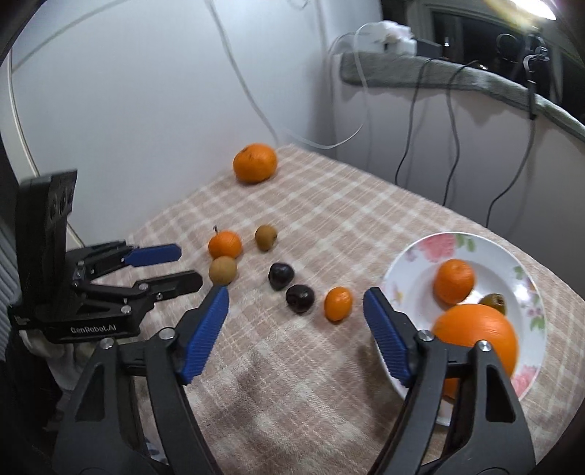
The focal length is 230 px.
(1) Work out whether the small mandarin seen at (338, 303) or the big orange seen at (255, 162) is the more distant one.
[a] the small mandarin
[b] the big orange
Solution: [b]
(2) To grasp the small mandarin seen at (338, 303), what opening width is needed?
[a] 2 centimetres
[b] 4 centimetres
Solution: [a]
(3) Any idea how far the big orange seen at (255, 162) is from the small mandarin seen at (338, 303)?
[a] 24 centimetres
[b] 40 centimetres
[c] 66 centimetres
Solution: [a]
